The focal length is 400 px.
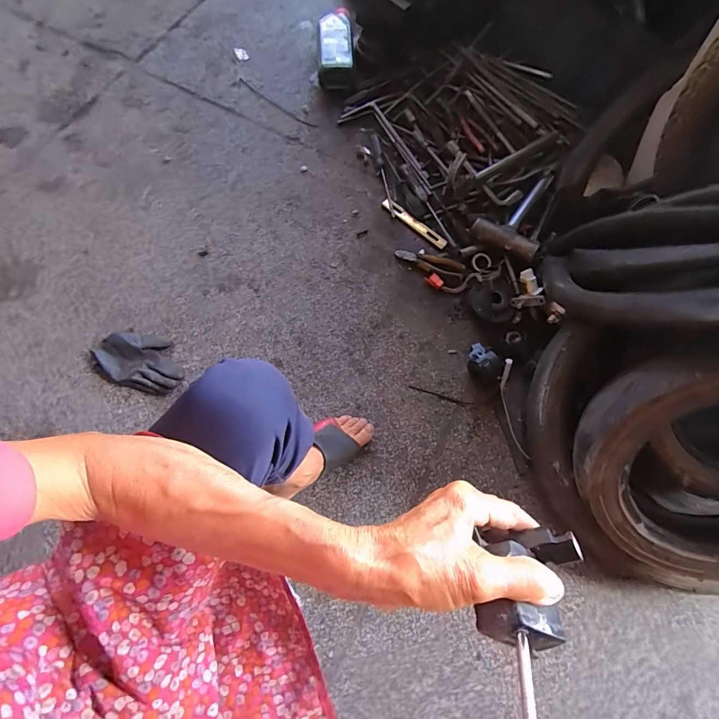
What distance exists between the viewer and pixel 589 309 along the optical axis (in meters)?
0.61

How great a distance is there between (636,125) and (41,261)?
1.24m

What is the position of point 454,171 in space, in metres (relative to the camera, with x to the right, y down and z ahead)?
(0.205, -0.406, 0.856)

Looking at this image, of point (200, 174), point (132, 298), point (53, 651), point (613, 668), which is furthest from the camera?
point (200, 174)

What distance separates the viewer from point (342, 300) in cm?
84.7

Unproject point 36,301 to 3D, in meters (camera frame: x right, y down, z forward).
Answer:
(-0.650, -0.116, 0.797)

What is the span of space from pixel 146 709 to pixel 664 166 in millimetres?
1019

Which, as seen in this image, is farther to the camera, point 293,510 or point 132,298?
point 132,298

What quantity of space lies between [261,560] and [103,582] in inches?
6.36

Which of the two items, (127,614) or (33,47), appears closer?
(127,614)

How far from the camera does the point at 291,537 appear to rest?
0.796 feet

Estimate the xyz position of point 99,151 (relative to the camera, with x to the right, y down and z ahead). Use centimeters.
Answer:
(-58.6, -46.8, 89.0)

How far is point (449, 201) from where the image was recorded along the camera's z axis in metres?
0.90

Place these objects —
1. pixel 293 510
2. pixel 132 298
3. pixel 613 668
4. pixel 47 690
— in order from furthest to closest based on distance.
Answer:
pixel 132 298 > pixel 613 668 > pixel 47 690 > pixel 293 510

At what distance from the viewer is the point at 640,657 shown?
0.67 meters

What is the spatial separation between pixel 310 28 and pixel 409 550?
4.500 feet

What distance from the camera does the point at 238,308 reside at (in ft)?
2.70

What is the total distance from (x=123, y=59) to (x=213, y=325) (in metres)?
0.76

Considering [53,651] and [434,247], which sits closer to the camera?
[53,651]

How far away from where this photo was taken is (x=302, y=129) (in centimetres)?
98.9

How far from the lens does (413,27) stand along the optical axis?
948mm

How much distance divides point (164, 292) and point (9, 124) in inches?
21.14

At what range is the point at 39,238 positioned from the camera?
0.83 m
